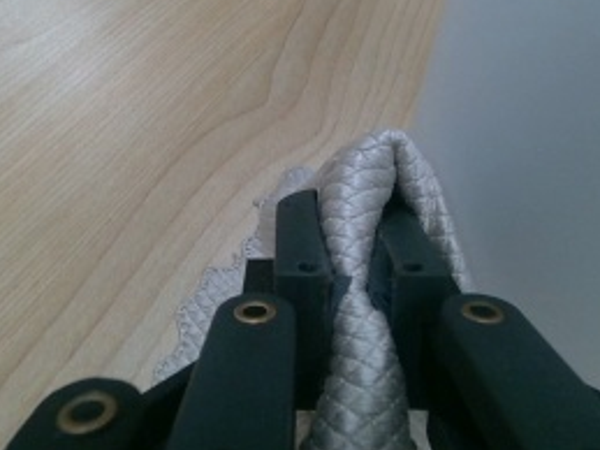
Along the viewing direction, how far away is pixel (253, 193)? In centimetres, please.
It's 16.6 cm away.
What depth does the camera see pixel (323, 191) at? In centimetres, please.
About 10.6 cm from the camera.
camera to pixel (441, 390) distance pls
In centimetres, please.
Somewhere near 7.5 cm.
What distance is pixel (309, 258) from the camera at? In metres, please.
That's 0.084 m.
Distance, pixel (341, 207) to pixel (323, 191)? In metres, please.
0.010 m
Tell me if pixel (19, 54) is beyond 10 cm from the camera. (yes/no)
Yes
